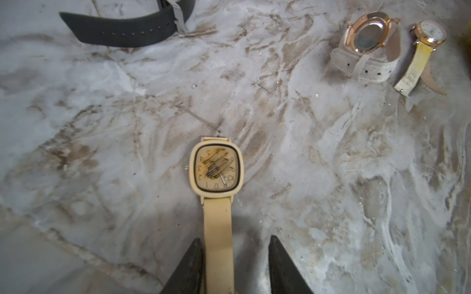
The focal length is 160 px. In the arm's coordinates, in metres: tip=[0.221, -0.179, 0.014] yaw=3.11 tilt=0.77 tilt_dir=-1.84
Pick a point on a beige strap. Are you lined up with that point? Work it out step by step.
Beige strap: at (218, 229)
Going straight down, the gripper lands at: (232, 246)
Gap right in the picture ≈ -0.009 m
Gap up in the picture ≈ 0.010 m
Picture right, in the arm's axes = (cos(yaw), sin(yaw)) = (cos(3.11), sin(3.11)) = (-1.000, 0.032)
Picture up, in the arm's axes = (-sin(yaw), cos(yaw)) = (-0.032, -1.000)
Move = gap right × picture right + gap up × picture up = -0.009 × (-1.000, 0.032) + 0.010 × (-0.032, -1.000) = (0.009, -0.010) m
New position = tip + move = (0.221, -0.179) + (0.009, -0.010) = (0.230, -0.189) m
Distance to move = √(0.009² + (-0.010)²) = 0.013 m
Lined up (within 0.02 m)? 0.013 < 0.02, so yes
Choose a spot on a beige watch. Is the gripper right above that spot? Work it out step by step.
Beige watch: at (216, 167)
Going straight down, the gripper lands at: (232, 246)
Gap right in the picture ≈ -0.010 m
Gap up in the picture ≈ 0.042 m
Picture right, in the arm's axes = (cos(yaw), sin(yaw)) = (cos(3.11), sin(3.11)) = (-1.000, 0.032)
Picture up, in the arm's axes = (-sin(yaw), cos(yaw)) = (-0.032, -1.000)
Move = gap right × picture right + gap up × picture up = -0.010 × (-1.000, 0.032) + 0.042 × (-0.032, -1.000) = (0.009, -0.042) m
New position = tip + move = (0.221, -0.179) + (0.009, -0.042) = (0.230, -0.221) m
Distance to move = √(0.009² + (-0.042)²) = 0.043 m
Lined up (within 0.02 m)? 0.043 ≥ 0.02, so no
